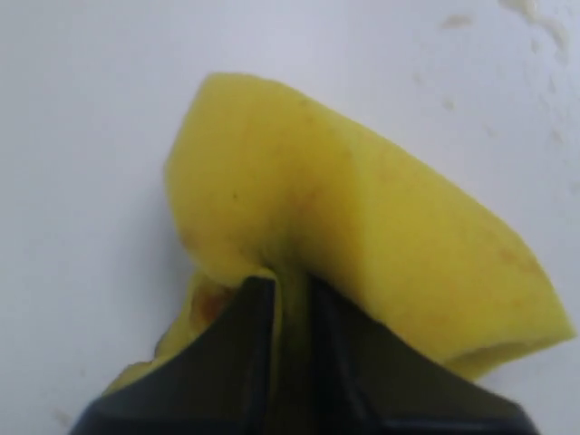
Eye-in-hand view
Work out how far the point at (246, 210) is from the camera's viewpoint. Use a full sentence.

The z-distance from the camera to the point at (246, 210) is 12 cm.

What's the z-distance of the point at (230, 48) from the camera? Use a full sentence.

The camera is separated from the point at (230, 48) by 14 cm.

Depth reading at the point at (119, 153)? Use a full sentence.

The point at (119, 153) lies at roughly 15 cm from the camera.

